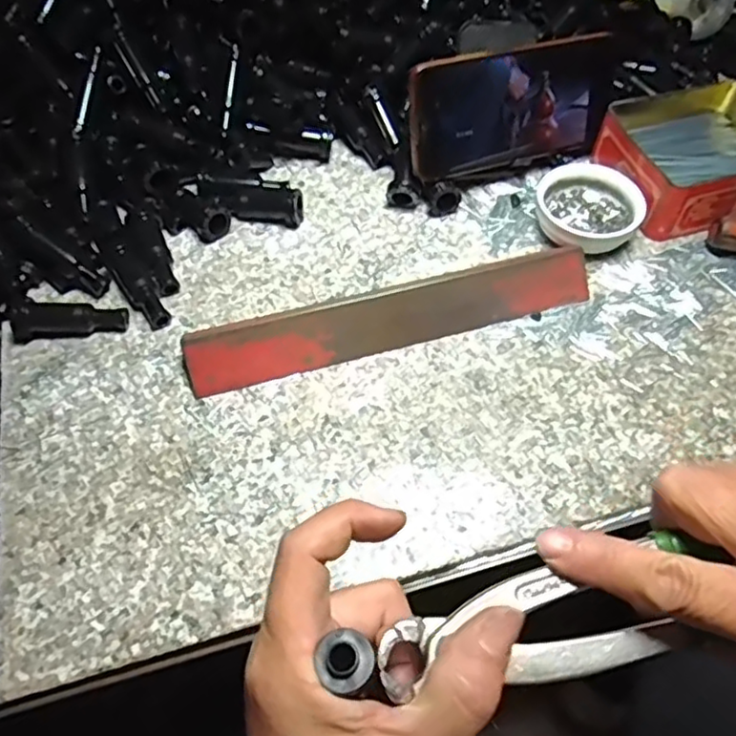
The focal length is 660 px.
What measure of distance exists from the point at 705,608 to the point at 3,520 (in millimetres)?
332

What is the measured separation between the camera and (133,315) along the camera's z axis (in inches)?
16.81

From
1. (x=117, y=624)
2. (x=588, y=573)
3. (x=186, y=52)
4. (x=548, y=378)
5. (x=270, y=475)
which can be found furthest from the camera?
(x=186, y=52)

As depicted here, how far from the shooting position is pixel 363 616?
0.743 ft

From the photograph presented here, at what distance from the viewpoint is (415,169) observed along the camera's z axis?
1.528ft

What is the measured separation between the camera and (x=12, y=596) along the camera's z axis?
1.073ft

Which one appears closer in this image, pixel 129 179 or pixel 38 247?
pixel 38 247

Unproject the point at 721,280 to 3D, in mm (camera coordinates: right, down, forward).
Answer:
(243, -61, 448)

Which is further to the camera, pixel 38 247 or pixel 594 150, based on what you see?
pixel 594 150

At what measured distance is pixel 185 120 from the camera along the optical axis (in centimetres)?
49.3

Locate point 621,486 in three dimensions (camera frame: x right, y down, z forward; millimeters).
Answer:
(140, 65, 360)

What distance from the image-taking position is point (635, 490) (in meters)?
0.359

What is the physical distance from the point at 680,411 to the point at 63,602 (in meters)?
0.353

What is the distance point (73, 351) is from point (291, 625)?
279 millimetres

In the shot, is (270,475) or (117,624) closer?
(117,624)

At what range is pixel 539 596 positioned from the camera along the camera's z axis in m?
0.218

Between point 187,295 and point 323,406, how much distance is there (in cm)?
12.7

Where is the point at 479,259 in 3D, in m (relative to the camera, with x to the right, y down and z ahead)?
(0.078, -0.076, 0.458)

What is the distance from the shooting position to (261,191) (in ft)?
1.564

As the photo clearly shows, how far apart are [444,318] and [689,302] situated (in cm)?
16.9

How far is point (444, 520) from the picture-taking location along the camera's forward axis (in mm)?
348

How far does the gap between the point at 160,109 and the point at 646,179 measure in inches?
13.80

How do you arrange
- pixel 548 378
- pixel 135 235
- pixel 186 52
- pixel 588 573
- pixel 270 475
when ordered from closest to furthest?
pixel 588 573, pixel 270 475, pixel 548 378, pixel 135 235, pixel 186 52
